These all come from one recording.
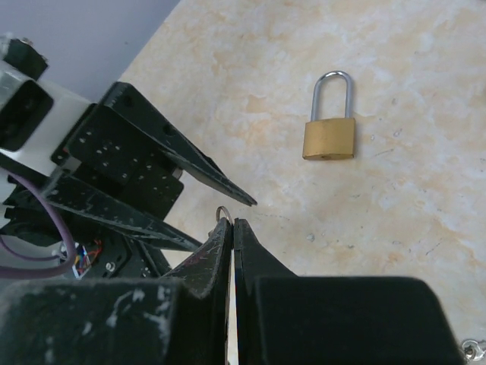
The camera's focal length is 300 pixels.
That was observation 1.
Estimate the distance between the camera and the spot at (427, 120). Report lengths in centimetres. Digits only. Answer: 30.3
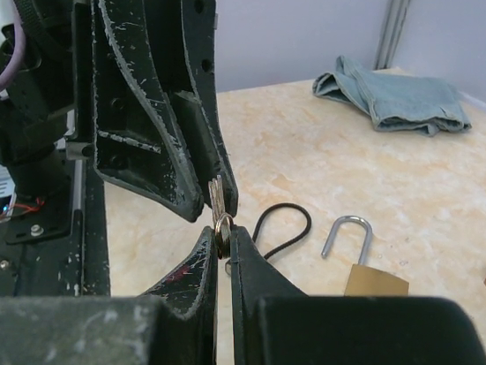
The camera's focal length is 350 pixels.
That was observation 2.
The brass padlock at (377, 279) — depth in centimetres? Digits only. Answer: 34.4
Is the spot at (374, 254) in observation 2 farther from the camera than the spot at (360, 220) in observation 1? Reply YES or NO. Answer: YES
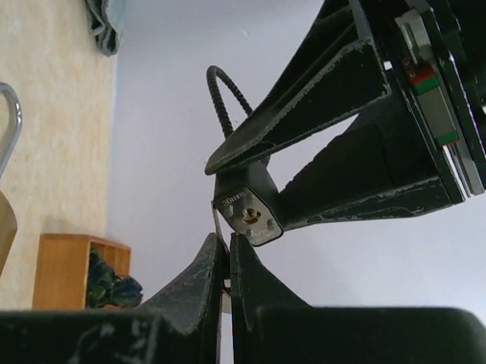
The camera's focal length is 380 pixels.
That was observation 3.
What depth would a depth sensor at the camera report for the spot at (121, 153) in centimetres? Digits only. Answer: 71.1
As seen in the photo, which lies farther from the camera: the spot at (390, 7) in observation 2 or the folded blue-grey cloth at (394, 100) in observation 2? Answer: spot at (390, 7) in observation 2
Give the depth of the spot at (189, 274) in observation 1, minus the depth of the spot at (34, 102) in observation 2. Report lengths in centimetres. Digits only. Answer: -20.1
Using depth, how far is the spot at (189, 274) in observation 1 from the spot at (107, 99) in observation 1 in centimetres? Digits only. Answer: 15.8
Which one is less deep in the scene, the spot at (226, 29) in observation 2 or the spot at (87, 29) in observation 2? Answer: spot at (87, 29) in observation 2
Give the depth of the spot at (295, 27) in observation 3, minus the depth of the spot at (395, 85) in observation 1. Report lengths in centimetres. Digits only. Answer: 42.0
